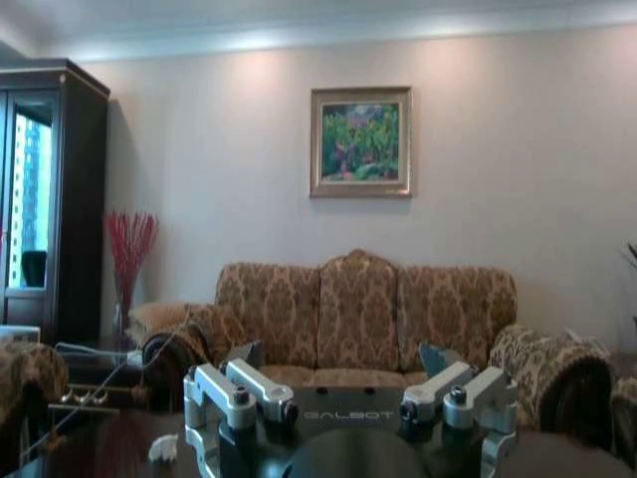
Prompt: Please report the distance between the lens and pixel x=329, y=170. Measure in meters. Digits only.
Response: 2.525

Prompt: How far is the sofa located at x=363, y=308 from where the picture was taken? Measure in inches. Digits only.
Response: 83.9

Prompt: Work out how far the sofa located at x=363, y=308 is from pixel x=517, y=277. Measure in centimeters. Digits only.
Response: 111.8

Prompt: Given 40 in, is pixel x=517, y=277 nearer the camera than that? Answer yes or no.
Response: no

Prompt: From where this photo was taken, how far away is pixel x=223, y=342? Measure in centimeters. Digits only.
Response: 178.9

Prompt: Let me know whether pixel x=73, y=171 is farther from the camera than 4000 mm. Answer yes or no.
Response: no

